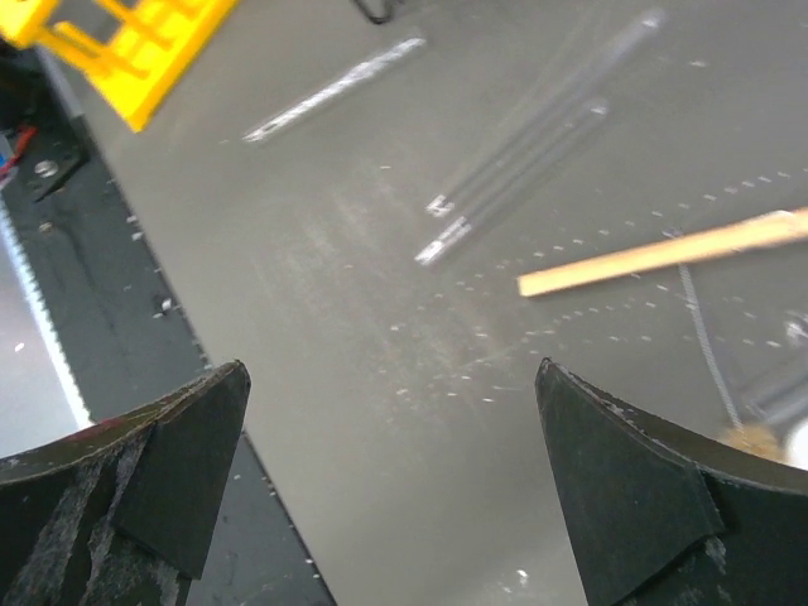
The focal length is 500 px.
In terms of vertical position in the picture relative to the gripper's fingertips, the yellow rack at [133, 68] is further up.
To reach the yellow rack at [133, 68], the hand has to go left.
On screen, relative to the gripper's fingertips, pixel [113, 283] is higher.
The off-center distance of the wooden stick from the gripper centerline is 7.6 in to the right.
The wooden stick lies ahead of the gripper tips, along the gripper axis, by 4.3 in.
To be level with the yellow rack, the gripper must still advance 13.2 in.
